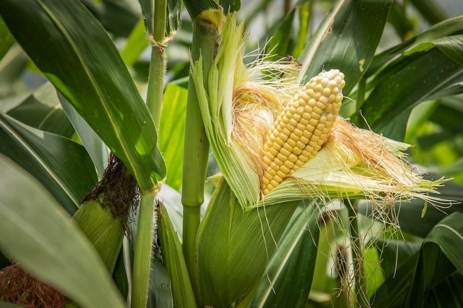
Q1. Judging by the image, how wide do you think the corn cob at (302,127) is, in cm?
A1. It measures about 4.3 cm.

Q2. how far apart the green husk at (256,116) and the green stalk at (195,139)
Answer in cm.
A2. About 7.1 cm apart.

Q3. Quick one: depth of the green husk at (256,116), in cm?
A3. It's about 58.4 cm away.

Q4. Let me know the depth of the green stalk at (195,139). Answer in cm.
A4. The green stalk at (195,139) sits about 54.2 cm away.

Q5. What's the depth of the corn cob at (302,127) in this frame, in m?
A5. Maybe 0.522 m.

